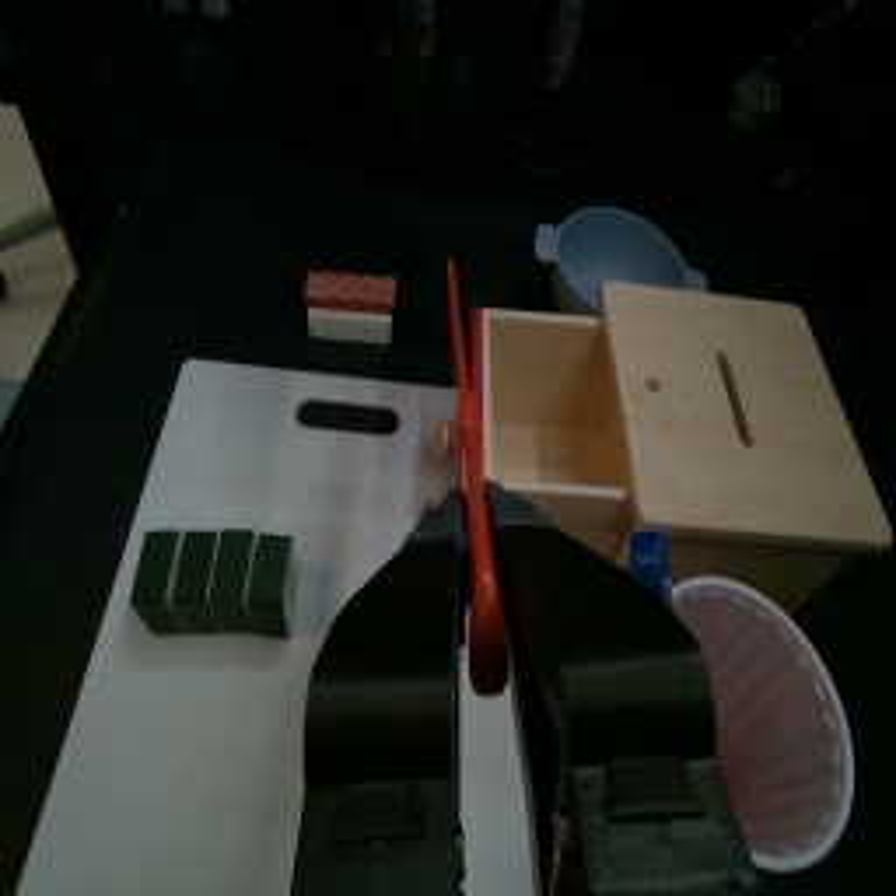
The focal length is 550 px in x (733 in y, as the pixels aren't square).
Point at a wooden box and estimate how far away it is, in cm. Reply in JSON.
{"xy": [684, 404], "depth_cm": 31.2}
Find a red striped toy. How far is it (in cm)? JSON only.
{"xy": [358, 302], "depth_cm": 45.0}
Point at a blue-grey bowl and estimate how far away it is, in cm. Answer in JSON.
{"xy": [624, 246], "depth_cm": 50.6}
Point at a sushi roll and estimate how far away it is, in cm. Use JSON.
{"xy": [211, 579], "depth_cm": 31.6}
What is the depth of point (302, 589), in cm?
35.9
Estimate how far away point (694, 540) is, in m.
0.286
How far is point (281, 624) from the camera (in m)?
0.330
